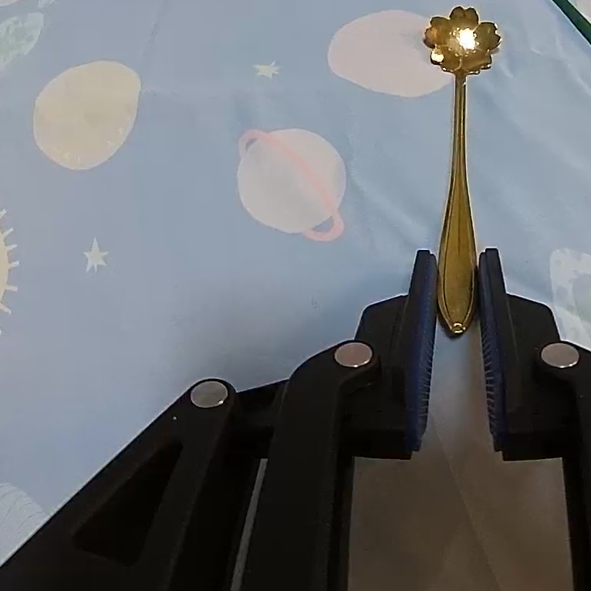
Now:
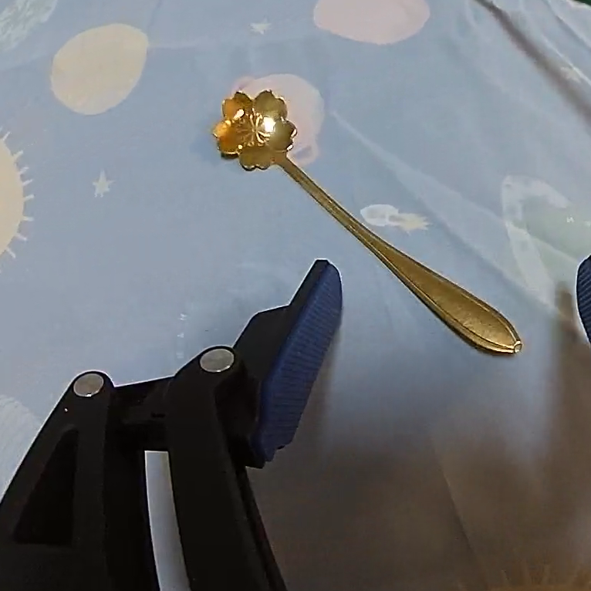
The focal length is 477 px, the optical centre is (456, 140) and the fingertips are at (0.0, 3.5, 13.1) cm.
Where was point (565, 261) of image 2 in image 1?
out of view
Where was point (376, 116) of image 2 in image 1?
[406, 182]
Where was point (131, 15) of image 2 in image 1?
[122, 51]
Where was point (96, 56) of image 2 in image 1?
[83, 100]
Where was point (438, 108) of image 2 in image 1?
[475, 173]
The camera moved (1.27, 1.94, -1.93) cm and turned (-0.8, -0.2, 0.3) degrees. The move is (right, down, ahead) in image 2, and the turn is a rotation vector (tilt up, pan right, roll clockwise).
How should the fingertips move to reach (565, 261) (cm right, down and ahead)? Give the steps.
Same point in image 1: out of view, so can't triangulate
Estimated depth ~ 14.2 cm
Right of the camera ~ 3.4 cm
Down from the camera ~ 3.8 cm
Offset = (right, down, depth) - fingertips = (3.4, 3.8, 14.2) - (0.0, 3.5, 13.1) = (3.4, 0.3, 1.1) cm
Between the fingers? maybe
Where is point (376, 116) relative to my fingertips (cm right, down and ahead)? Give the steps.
Same point in image 1: (406, 182)
Lens distortion: small
With the camera's turn undone = (406, 182) rotated by (0.8, 0.2, -0.3) degrees = (408, 176)
Shift in y = 176 - 116 = 60 px
Pixels from centre = 176 - 140 = 36 px
Depth = (focal length * move down - pixels from centre * move ahead) / shift = (477 * 1.94 - 36 * (-1.93)) / 60 = (925.38 - (-69.48)) / 60 = 994.86 / 60 = 16.6 cm
Right of the camera = (x - centre x) * depth / focal length = (376 - 456) * 16.6 / 477 = -2.8 cm
Down from the camera = (y - centre y) * depth / focal length = (116 - 140) * 16.6 / 477 = -0.8 cm
Offset = (right, down, depth) - fingertips = (-2.8, -0.8, 16.6) - (0.0, 3.5, 13.1) = (-2.8, -4.3, 3.5) cm
Between the fingers? no
